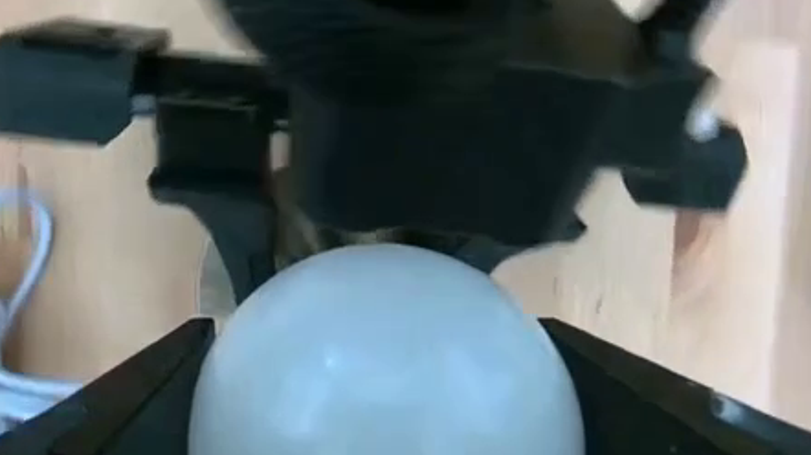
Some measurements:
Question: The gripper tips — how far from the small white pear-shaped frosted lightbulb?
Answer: 1.5 inches

